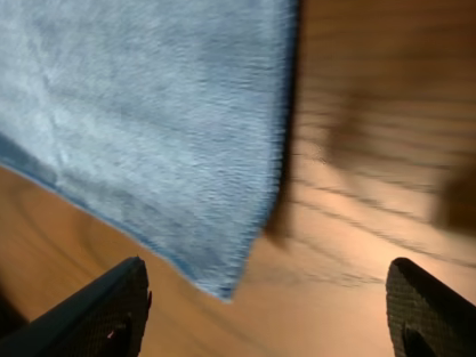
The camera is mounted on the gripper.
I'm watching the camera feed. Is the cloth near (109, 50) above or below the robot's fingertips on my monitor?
above
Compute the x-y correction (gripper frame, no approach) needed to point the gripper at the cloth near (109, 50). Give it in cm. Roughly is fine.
7 to the left, then 4 up
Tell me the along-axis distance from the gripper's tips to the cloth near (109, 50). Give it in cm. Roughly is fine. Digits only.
9
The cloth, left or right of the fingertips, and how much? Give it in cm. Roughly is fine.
7 to the left
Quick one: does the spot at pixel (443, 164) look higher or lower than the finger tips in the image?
higher
